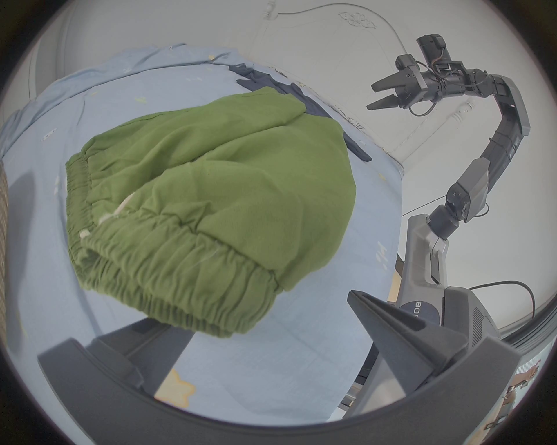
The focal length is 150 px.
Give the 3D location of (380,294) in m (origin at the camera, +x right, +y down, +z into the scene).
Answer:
(0.147, 0.105, 0.178)

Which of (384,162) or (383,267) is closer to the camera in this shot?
(383,267)

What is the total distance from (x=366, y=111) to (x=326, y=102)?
0.23 meters

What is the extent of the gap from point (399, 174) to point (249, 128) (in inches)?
28.20

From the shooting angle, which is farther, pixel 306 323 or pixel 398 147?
pixel 398 147

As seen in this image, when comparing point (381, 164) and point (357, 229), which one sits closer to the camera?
point (357, 229)

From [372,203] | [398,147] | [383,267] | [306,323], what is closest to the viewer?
[306,323]

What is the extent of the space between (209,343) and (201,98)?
16.37 inches

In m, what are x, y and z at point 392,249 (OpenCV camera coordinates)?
(0.219, 0.052, 0.244)

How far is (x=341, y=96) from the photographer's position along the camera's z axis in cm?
64.6

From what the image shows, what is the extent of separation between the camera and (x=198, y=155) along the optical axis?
13.1 cm

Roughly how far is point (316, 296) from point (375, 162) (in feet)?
1.78

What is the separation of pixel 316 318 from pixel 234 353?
0.272 ft

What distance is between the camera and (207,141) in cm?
13.5

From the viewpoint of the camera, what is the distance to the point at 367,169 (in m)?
0.38

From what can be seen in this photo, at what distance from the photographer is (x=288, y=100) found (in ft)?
1.02

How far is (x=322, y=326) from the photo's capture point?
0.13m

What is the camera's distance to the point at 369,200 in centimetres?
29.2

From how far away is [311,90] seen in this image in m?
0.71

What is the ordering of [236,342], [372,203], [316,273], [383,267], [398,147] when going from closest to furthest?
1. [236,342]
2. [316,273]
3. [383,267]
4. [372,203]
5. [398,147]

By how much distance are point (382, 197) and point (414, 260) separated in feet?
0.57

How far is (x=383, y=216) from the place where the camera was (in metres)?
0.29

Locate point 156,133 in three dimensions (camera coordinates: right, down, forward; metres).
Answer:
(-0.136, -0.098, 0.121)
